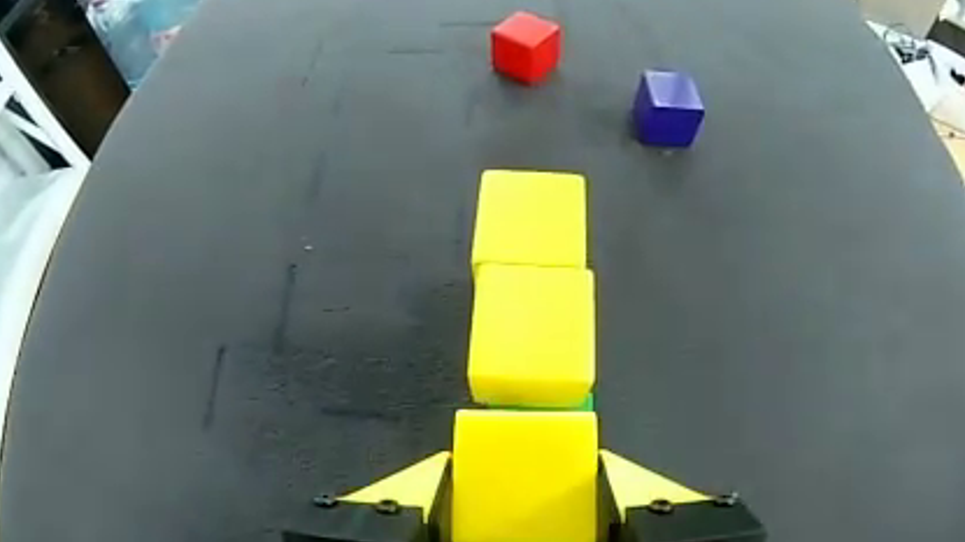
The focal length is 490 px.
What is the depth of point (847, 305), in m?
0.222
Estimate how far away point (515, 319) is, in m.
0.120
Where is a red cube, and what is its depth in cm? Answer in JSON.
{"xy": [524, 43], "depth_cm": 26.2}
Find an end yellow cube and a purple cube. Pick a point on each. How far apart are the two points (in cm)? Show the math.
End yellow cube: pixel (533, 215), depth ≈ 13.4 cm
Purple cube: pixel (668, 101), depth ≈ 24.2 cm
Difference in the image plane ≈ 10.6 cm
Depth difference = 24.2 − 13.4 = 10.8 cm
Total distance = √(difference in the image plane² + depth difference²) = √(10.6² + 10.8²) = 15.1 cm
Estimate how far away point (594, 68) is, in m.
0.297
